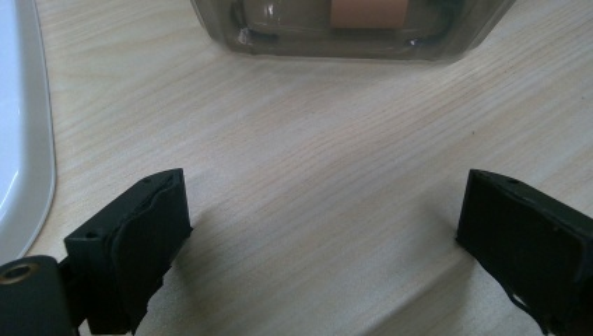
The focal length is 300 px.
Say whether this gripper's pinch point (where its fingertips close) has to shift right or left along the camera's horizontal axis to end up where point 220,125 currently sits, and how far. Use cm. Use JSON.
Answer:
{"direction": "left", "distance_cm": 4.0}

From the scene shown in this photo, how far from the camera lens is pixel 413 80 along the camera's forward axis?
0.130m

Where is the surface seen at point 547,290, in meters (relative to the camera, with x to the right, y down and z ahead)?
(0.048, 0.024, 0.058)

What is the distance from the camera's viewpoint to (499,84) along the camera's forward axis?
0.129 m

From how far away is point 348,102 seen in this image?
0.411 feet

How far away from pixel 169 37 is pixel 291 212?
4.08 inches

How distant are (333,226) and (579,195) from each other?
0.088 metres

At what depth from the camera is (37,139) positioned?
114 millimetres

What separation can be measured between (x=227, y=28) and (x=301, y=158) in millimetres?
76

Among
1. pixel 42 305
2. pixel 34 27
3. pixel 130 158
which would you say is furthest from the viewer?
pixel 34 27

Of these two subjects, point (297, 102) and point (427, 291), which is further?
point (297, 102)

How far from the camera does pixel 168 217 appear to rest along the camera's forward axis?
7.8 cm

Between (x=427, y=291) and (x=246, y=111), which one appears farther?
(x=246, y=111)

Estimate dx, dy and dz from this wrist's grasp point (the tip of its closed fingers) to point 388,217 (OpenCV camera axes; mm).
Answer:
(22, 10, -9)

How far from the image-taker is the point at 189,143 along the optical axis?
11.8 cm

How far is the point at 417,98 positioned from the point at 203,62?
0.309 feet

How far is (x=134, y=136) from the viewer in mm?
119

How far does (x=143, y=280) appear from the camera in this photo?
68 millimetres

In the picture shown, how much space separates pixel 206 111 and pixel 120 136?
0.035m

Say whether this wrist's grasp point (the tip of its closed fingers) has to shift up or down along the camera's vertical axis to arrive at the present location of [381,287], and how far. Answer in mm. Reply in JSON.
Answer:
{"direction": "down", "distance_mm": 30}

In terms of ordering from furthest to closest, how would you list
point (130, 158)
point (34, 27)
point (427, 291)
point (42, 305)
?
point (34, 27)
point (130, 158)
point (427, 291)
point (42, 305)

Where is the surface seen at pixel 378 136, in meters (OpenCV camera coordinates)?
(0.032, -0.012, 0.118)

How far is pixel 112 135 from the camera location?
0.393 ft

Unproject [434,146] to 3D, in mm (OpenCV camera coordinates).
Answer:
(53, -8, 116)

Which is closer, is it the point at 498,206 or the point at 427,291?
the point at 498,206

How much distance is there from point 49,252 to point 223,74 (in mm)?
91

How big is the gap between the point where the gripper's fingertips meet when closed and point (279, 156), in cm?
2.0
